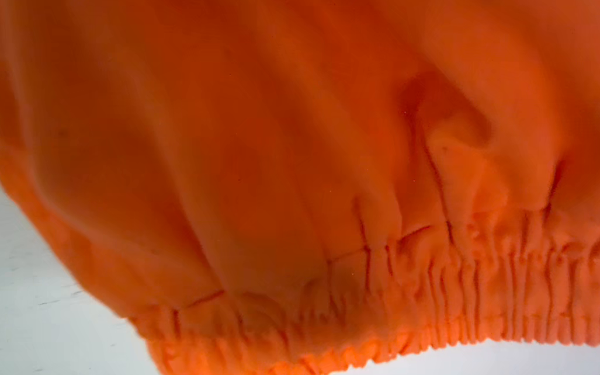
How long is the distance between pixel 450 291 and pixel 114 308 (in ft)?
0.344

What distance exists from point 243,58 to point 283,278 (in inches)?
2.33

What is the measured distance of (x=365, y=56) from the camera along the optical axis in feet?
0.347

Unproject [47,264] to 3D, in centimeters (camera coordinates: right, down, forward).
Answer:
(-10.0, 2.9, 16.5)

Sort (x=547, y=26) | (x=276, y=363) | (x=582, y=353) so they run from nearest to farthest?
(x=547, y=26)
(x=276, y=363)
(x=582, y=353)

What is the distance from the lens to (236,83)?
0.349ft

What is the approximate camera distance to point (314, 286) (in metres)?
0.120

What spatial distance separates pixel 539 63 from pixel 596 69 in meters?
0.014

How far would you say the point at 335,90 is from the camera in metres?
0.104

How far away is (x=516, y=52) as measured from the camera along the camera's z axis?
9.5cm

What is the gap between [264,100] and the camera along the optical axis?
107mm

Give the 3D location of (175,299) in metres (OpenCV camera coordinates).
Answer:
(-0.037, 0.031, 0.122)

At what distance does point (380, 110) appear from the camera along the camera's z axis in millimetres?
109

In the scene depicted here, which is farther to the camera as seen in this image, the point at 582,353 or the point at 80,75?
the point at 582,353

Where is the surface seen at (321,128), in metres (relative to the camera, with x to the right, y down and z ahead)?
(0.006, -0.015, 0.106)

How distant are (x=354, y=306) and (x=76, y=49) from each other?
100mm

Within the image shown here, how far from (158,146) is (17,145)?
2.16 inches

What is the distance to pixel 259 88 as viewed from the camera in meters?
0.106

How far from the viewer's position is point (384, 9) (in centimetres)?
9.9

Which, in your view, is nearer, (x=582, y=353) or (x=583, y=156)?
(x=583, y=156)

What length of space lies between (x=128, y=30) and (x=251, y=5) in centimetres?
3.1

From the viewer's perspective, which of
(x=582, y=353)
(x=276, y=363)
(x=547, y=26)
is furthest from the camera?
(x=582, y=353)

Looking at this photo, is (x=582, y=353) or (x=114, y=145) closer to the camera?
(x=114, y=145)
